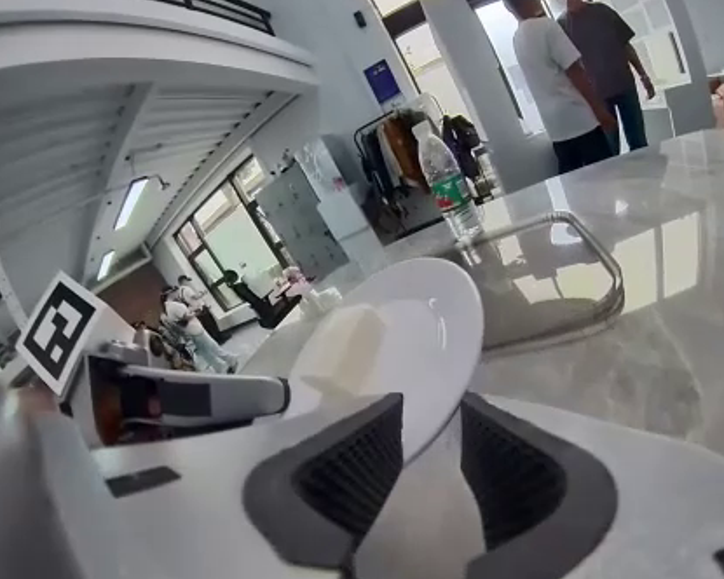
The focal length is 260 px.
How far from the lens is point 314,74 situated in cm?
272.7

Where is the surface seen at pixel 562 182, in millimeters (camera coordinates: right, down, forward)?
(436, -236, 435)

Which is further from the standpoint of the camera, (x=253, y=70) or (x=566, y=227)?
(x=253, y=70)

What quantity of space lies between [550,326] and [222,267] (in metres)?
5.926

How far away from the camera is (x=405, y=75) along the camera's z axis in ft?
7.796

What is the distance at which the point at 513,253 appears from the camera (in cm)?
32.4

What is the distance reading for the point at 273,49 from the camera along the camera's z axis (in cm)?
213.8

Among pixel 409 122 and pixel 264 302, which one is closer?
pixel 409 122

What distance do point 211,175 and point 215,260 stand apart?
1838 mm

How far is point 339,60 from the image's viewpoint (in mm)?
2533

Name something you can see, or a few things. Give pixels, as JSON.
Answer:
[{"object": "plate", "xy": [426, 325]}, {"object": "food", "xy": [337, 347]}]

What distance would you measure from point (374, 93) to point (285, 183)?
5.083 feet

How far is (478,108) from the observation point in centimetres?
130.9

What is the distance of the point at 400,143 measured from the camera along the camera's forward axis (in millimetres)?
2428

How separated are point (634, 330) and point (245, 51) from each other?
318.3 centimetres

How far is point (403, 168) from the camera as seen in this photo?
2.496 meters

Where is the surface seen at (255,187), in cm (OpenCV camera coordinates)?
(-180.0, -161.4, 412.2)
